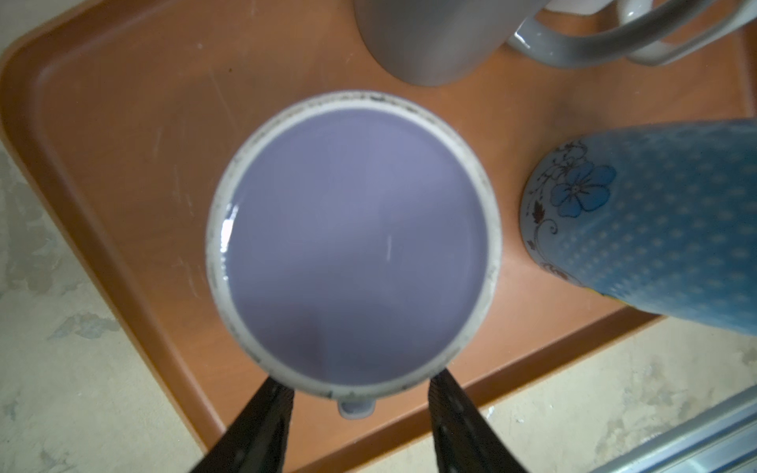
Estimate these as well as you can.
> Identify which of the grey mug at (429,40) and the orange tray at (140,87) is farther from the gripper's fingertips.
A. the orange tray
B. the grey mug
A. the orange tray
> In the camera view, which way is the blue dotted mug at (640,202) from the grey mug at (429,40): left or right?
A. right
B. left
A. right
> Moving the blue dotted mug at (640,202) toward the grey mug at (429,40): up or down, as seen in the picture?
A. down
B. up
B. up
